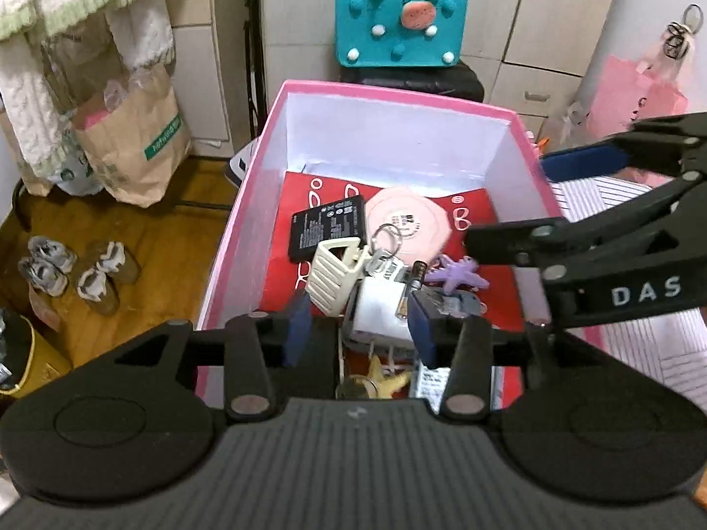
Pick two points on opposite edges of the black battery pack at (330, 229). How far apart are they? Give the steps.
True span ≈ 6.4 cm
Edge pixels: (288, 242), (364, 219)
Span in the image = √((364 - 288)² + (242 - 219)²) = 79 px
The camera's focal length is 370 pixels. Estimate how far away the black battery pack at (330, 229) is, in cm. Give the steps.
Distance = focal length · true span / span in the image = 370 · 6.4 / 79 = 30.0 cm
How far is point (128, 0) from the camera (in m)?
0.647
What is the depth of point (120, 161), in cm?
82.0
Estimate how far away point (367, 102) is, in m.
0.299
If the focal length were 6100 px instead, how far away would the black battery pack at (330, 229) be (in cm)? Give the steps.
Distance = focal length · true span / span in the image = 6100 · 6.4 / 79 = 494.2 cm
